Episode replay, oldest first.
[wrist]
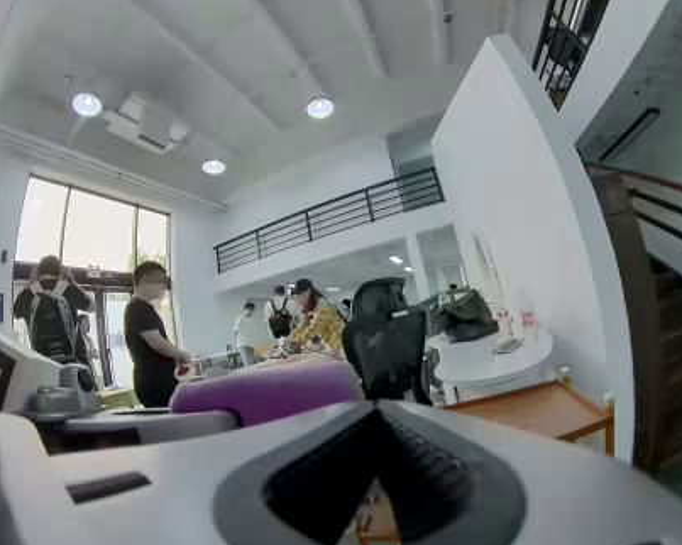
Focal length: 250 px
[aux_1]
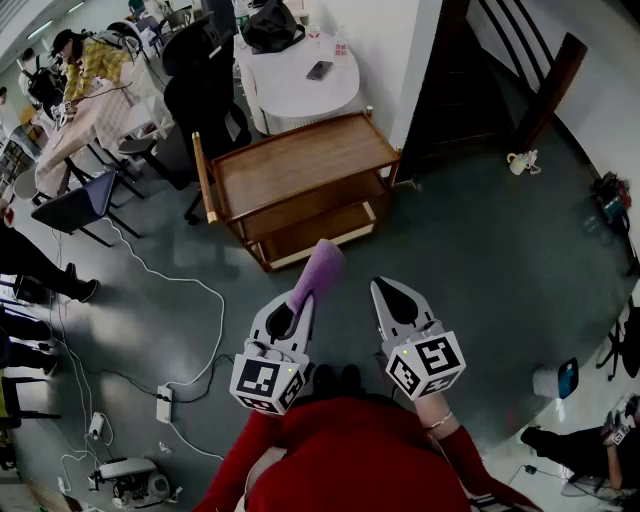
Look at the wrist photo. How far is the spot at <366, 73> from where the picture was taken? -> 4.27 m.
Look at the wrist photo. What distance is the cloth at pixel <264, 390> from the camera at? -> 0.15 m.
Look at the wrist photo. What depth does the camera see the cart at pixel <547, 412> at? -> 0.43 m.
